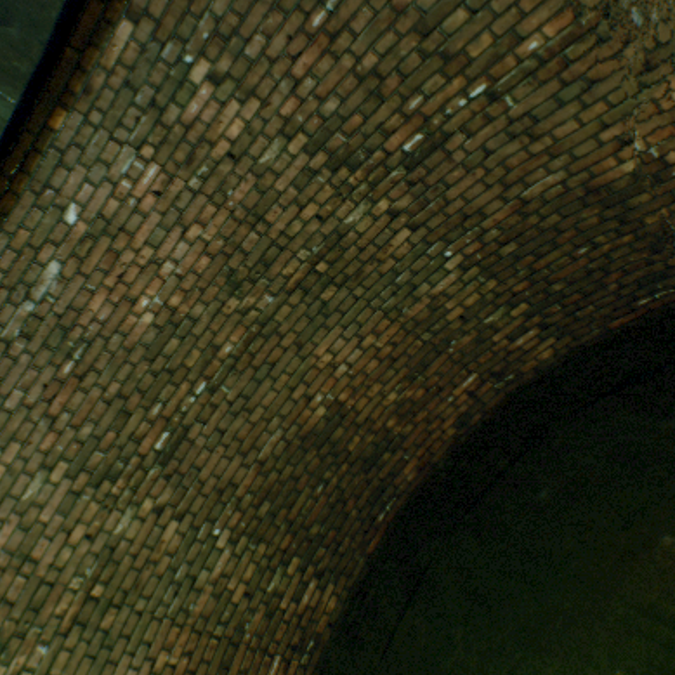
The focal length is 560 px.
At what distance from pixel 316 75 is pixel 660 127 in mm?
1975

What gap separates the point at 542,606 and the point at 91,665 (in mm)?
4598

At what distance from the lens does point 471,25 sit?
2.71m

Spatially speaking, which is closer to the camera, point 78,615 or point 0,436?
point 0,436

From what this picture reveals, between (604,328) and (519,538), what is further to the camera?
(519,538)

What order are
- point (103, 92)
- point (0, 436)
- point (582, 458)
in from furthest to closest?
1. point (582, 458)
2. point (0, 436)
3. point (103, 92)

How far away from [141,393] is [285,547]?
6.44 feet

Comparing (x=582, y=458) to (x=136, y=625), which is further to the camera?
(x=582, y=458)

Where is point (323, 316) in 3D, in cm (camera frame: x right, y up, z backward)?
(-10, 19, -446)

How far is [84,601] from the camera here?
463 cm

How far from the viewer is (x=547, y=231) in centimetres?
378

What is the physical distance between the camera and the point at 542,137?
3179mm

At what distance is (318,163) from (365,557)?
3824mm

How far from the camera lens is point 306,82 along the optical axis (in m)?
3.20

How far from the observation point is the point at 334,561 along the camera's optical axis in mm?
5497

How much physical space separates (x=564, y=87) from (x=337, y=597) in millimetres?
4812

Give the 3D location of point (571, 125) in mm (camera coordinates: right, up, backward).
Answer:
(1363, 1235, -3055)

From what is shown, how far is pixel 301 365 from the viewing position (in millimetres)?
4711

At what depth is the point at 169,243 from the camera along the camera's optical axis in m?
4.01

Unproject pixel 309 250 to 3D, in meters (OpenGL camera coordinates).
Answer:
(-0.20, 0.67, -4.11)

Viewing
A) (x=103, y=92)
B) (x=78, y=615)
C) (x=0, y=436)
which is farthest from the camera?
(x=78, y=615)

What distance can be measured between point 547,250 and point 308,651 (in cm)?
421

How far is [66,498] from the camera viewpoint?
451cm
